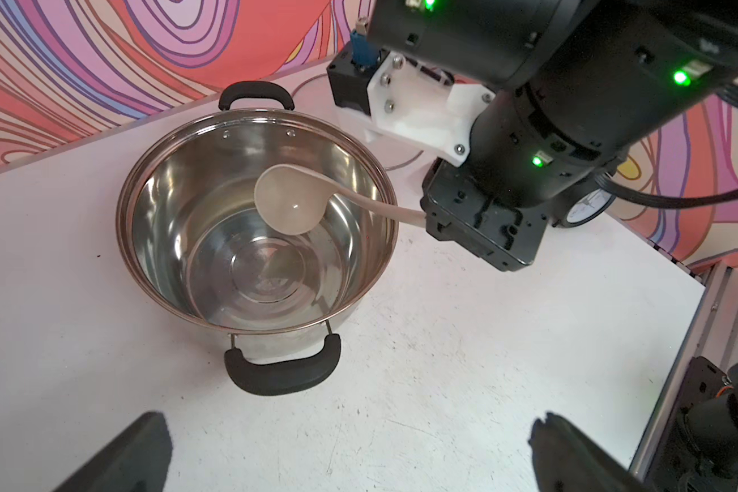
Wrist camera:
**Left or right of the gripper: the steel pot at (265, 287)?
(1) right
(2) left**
2

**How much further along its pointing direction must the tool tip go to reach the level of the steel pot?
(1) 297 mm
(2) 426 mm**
1

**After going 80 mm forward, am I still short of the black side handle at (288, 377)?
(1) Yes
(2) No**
1

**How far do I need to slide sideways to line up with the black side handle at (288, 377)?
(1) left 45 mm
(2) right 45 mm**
1

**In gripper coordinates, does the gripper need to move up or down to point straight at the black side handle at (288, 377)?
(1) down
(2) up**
1

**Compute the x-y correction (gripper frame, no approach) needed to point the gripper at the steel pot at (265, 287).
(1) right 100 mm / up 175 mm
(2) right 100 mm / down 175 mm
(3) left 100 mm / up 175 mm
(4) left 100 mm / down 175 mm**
4

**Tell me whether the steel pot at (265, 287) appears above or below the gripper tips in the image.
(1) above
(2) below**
1

